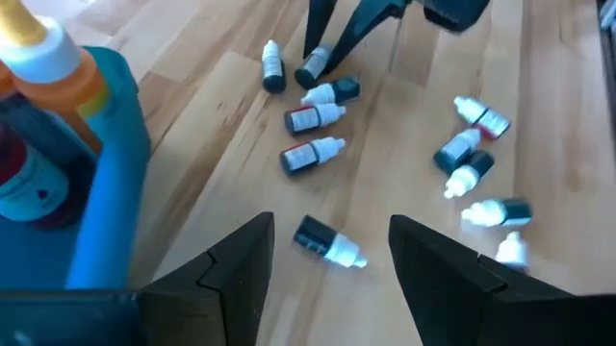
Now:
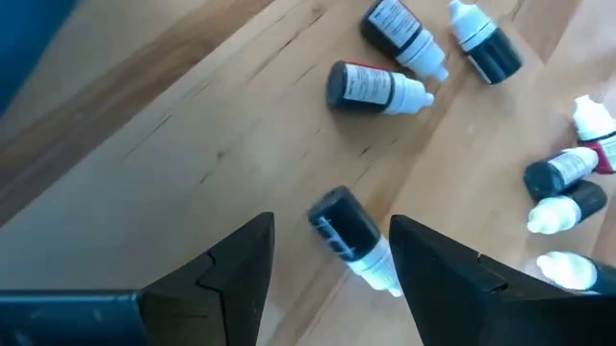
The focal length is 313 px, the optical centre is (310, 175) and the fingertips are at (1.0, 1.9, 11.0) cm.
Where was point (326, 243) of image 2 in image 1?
[308, 249]
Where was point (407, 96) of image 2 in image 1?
[325, 150]
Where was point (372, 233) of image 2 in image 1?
[334, 229]
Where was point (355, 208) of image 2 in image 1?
[317, 222]
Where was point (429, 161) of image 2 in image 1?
[363, 178]
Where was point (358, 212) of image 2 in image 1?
[321, 222]
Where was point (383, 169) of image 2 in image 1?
[334, 195]
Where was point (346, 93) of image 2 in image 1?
[292, 167]
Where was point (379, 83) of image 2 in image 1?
[306, 153]
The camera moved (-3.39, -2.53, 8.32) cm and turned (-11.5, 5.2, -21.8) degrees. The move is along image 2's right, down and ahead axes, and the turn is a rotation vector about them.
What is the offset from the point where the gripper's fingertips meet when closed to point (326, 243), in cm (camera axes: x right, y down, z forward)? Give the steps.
Match in image 1: (308, 249)
Lens distortion: small
Without the rotation = (308, 249) rotated by (11.5, -5.2, 21.8) degrees = (265, 175)
Parallax in y = 175 - 243 = -68 px
Pixels from centre = 175 - 175 = 0 px
Depth = (focal length × move down - pixels from centre × move ahead) / parallax = (313 × (-2.53) - 0 × 8.32) / (-68) = (-791.89 - 0) / (-68) = -791.89 / (-68) = 11.6 cm
Right of the camera = (x - centre x) × depth / focal length = (326 - 310) × 11.6 / 313 = 0.6 cm
Down from the camera = (y - centre y) × depth / focal length = (243 - 175) × 11.6 / 313 = 2.5 cm
Offset = (right, down, depth) - fingertips = (0.6, 2.5, 11.6) - (1.0, 1.9, 11.0) = (-0.4, 0.6, 0.6) cm
Between the fingers? yes
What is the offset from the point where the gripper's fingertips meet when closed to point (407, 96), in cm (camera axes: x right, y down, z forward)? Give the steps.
Match in image 1: (325, 150)
Lens distortion: small
Without the rotation = (325, 150) rotated by (11.5, -5.2, 21.8) degrees = (318, 89)
Parallax in x = 318 - 407 = -89 px
Pixels from centre = 318 - 310 = 8 px
Depth = (focal length × move right - pixels from centre × move ahead) / parallax = (313 × (-3.39) - 8 × 8.32) / (-89) = (-1061.07 - 66.56) / (-89) = -1127.63 / (-89) = 12.7 cm
Right of the camera = (x - centre x) × depth / focal length = (407 - 310) × 12.7 / 313 = 3.9 cm
Down from the camera = (y - centre y) × depth / focal length = (96 - 175) × 12.7 / 313 = -3.2 cm
Offset = (right, down, depth) - fingertips = (3.9, -3.2, 12.7) - (1.0, 1.9, 11.0) = (2.9, -5.1, 1.7) cm
Between the fingers? no
